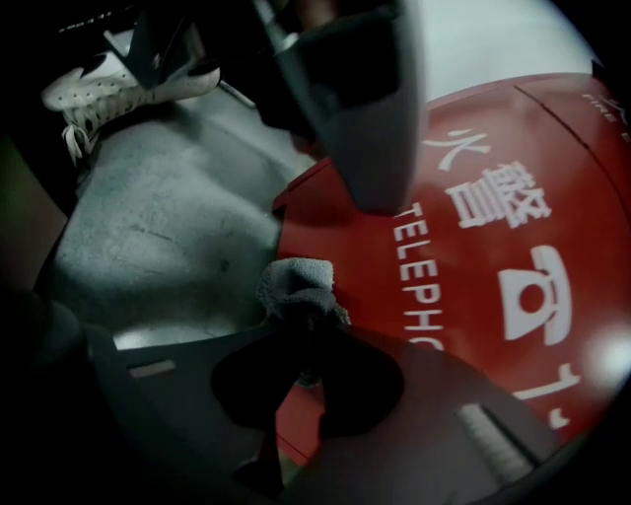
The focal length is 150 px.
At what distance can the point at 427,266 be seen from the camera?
0.071 m

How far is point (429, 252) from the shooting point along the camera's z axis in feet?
0.239

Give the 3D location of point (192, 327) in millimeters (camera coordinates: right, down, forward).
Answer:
(-134, 90, 128)

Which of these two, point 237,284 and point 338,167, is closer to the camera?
point 338,167

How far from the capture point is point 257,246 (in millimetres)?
216

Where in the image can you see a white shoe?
(108, 84)

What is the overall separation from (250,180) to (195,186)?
0.304 ft

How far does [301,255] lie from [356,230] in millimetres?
64

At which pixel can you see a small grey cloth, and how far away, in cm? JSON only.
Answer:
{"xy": [295, 281], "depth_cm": 12.6}

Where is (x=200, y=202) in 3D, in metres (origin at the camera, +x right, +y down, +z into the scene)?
(-0.148, -0.059, 0.166)

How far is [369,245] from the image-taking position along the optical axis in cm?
10.2

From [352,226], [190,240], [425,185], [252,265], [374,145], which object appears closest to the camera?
[374,145]

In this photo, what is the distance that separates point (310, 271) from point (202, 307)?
13.5cm

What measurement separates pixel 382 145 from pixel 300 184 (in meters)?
0.183

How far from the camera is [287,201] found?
215 mm

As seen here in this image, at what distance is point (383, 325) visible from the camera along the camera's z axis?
3.07 inches

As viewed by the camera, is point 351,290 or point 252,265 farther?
point 252,265

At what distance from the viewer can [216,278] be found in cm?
16.3

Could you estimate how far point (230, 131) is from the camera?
0.216m
